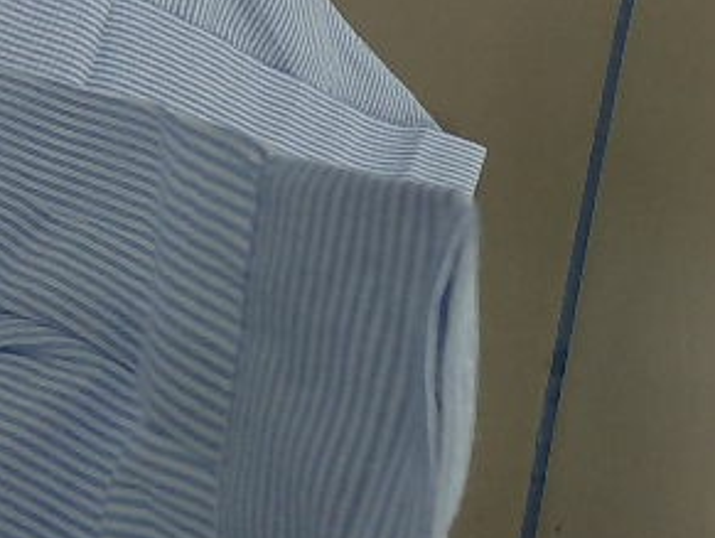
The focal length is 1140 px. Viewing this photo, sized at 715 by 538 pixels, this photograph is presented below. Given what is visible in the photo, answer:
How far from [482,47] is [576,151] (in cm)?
8.0

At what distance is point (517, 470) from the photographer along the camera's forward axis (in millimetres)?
520

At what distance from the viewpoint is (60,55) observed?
1.193 ft

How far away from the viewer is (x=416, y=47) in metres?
0.480

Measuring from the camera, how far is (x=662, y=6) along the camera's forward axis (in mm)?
613

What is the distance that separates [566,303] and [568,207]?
0.046 meters

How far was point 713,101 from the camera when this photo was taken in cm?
64.9

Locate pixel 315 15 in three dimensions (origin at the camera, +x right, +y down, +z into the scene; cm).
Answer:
(-1.6, -9.8, 43.9)

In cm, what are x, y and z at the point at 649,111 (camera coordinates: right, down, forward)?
(15.5, -8.3, 60.2)

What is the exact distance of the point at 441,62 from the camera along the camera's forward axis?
49.1cm

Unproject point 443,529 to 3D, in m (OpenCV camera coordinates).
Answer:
(0.014, 0.044, 0.195)

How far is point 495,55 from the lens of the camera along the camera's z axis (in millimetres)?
516

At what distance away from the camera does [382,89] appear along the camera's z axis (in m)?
0.463

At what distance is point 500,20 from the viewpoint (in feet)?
1.703
